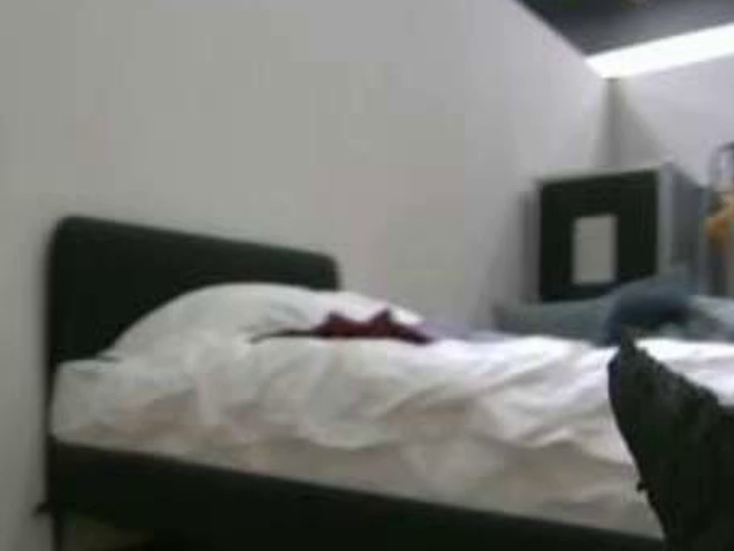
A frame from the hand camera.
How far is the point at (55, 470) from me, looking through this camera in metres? 2.1 metres, roughly.
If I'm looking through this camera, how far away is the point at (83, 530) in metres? Roughly 2.2 metres from the viewpoint.
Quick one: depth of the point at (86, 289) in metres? It's roughly 2.2 metres from the lens.
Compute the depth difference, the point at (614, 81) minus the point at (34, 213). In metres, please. I'd say 4.2 metres.
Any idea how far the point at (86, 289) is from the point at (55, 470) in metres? 0.4 metres or so.
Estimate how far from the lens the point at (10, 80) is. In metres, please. 2.1 metres from the camera.
